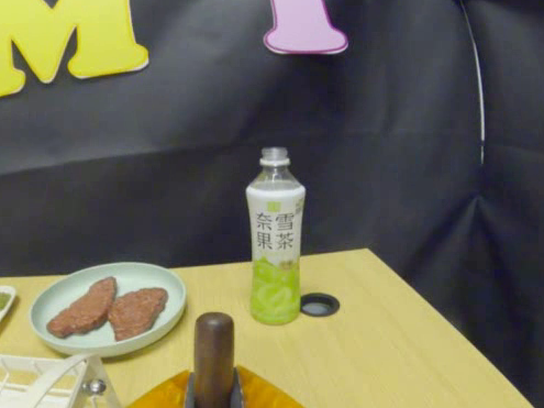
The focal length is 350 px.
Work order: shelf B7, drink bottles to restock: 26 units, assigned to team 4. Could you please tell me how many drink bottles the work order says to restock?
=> The work order says to restock 26 units.
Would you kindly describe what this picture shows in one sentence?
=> A light wooden table in front of a black backdrop holds a green and white drink bottle, a plate with two brown pieces that look like meat, and part of a white rack, with a gripper at the bottom edge.
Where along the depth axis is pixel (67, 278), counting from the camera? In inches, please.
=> 17.3
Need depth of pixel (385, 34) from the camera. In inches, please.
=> 24.6
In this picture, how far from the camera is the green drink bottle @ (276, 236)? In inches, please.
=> 14.1
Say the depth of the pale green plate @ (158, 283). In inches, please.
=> 18.8
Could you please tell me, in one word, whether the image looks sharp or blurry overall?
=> Blurry
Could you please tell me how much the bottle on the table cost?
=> I'm sorry, but the bottle's price can't be told from the photo.
